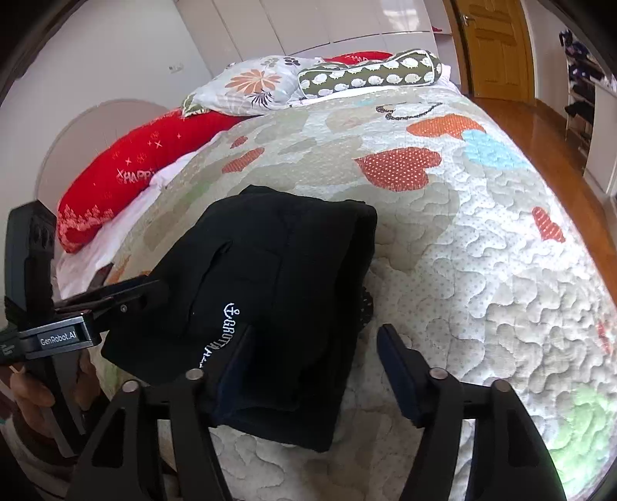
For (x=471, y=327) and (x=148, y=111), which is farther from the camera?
(x=148, y=111)

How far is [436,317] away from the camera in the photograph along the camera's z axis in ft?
0.408

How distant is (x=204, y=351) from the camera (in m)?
0.126

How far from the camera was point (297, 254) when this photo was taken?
0.432ft

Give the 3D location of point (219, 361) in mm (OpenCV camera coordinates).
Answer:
(-36, 37, 81)

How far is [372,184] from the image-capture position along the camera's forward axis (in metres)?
0.219

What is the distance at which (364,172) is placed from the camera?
236 millimetres

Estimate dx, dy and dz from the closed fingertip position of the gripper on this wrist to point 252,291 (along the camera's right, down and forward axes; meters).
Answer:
(-0.037, -0.022, 0.006)

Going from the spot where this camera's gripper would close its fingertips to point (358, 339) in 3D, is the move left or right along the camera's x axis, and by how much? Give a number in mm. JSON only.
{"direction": "right", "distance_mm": 25}

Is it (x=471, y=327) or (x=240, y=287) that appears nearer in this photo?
(x=471, y=327)

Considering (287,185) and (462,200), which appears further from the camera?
(287,185)

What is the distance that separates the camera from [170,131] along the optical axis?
0.618 meters

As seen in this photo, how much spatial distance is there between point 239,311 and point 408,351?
9.4cm

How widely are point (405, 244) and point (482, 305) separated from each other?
72 millimetres

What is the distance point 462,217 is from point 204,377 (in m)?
0.198

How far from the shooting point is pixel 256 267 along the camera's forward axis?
144 mm

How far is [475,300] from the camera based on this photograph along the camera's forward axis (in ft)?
0.396

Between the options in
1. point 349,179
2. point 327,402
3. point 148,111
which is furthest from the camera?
point 148,111

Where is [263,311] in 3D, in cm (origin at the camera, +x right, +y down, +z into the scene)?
(-2.8, 2.5, 12.5)

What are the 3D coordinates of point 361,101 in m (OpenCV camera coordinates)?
(0.103, -0.361, 0.425)

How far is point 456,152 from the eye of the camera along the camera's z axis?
0.685 ft

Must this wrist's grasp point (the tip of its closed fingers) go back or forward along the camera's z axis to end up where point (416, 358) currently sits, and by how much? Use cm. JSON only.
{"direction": "back", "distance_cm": 4.7}

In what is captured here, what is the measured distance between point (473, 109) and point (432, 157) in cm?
24.0

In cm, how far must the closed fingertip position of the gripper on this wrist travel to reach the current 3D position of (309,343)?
2.1

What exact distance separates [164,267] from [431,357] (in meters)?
0.208

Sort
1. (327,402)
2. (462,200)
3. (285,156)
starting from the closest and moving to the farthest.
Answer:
(327,402) < (462,200) < (285,156)

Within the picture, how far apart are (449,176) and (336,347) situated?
192mm
